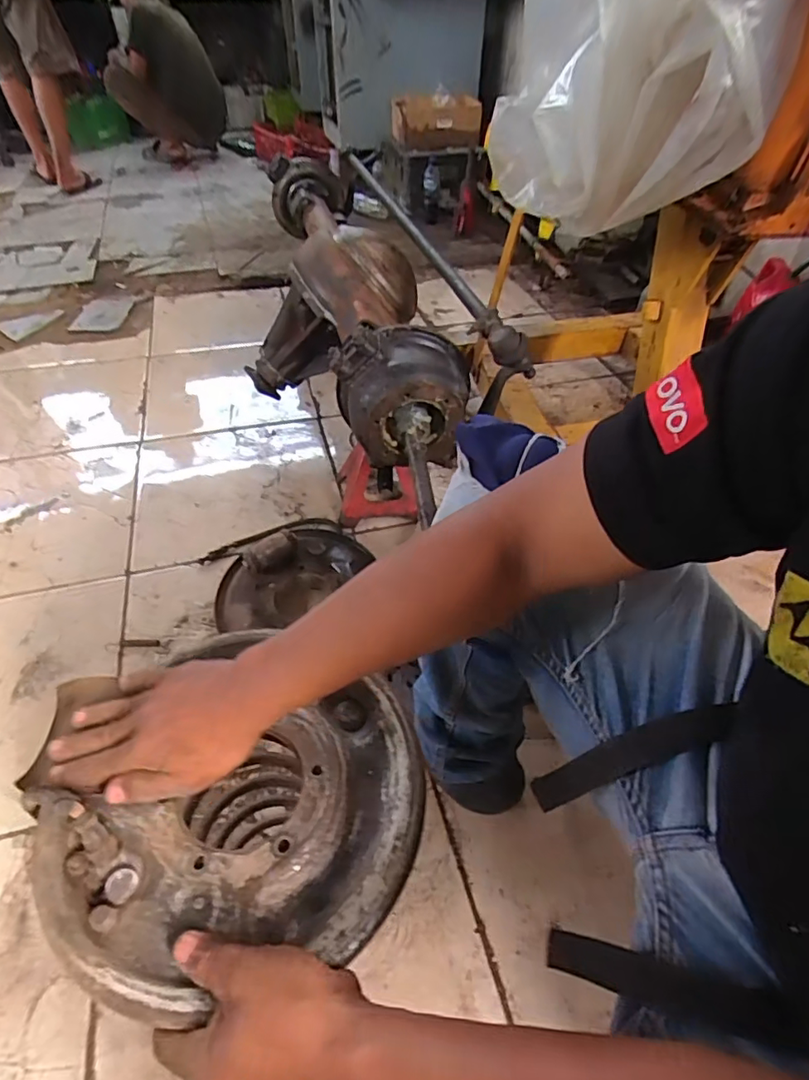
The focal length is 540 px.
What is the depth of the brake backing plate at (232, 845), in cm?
40.2
